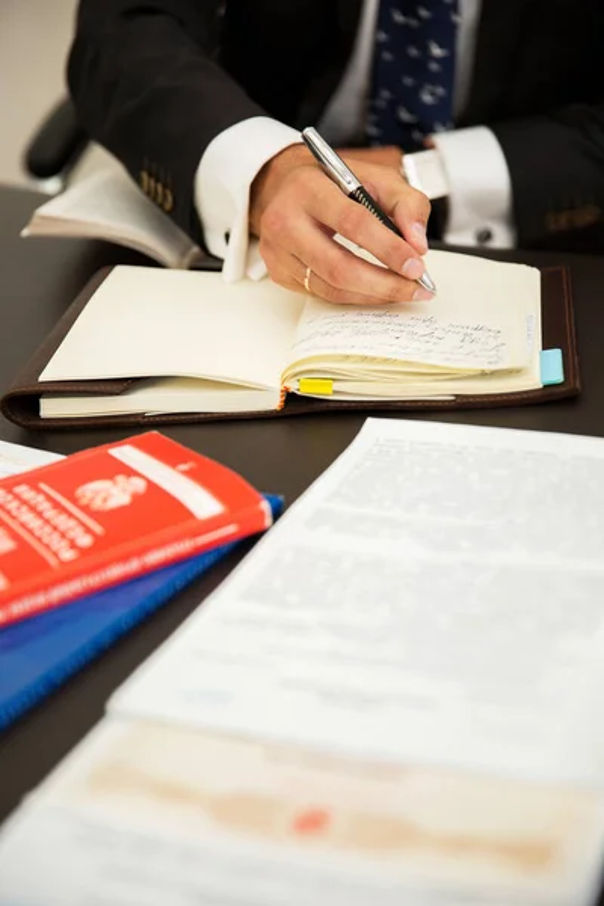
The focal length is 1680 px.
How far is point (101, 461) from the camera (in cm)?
85.9
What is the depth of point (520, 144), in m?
1.210
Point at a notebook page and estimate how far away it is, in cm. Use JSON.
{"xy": [178, 328], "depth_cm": 99.7}
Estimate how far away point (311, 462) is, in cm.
90.5
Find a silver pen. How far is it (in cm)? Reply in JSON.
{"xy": [354, 187], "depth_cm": 101.1}
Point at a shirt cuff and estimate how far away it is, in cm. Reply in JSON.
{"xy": [234, 187], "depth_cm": 112.4}
